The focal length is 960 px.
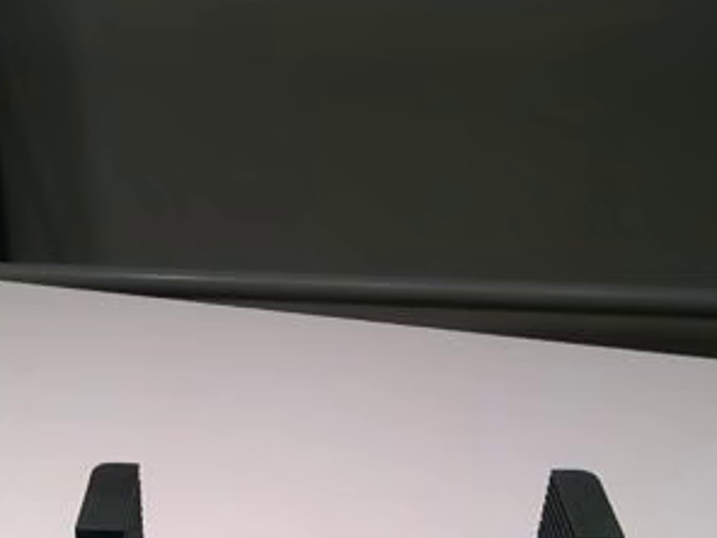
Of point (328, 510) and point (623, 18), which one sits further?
point (623, 18)

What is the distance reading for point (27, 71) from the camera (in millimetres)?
919

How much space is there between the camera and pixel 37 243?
99.8 centimetres

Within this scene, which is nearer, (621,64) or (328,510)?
(328,510)

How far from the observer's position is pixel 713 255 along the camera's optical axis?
3.175 ft

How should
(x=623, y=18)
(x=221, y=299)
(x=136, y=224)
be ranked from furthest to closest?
1. (x=136, y=224)
2. (x=623, y=18)
3. (x=221, y=299)

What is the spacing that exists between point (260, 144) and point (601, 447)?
2.011 feet

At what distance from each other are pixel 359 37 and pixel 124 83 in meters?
0.225

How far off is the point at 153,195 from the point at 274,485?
652mm

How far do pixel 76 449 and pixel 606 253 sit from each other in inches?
27.86

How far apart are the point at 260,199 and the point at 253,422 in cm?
58.6

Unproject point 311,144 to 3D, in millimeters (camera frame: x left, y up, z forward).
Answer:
(47, 117, 928)

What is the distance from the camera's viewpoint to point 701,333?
86.9cm

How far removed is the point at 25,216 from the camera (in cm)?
98.8

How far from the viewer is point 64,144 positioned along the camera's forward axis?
942 millimetres

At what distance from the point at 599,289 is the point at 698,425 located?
1.338ft

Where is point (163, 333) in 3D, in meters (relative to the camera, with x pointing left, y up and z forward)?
(0.094, -0.031, 0.452)

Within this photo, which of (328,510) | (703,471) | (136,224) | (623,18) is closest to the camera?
(328,510)

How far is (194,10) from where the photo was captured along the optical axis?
34.63 inches

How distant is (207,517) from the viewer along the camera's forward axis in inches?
12.92

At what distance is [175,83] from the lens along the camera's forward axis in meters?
0.908

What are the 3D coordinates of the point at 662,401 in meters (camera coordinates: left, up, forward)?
(-0.128, -0.057, 0.412)

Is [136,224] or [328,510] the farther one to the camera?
[136,224]
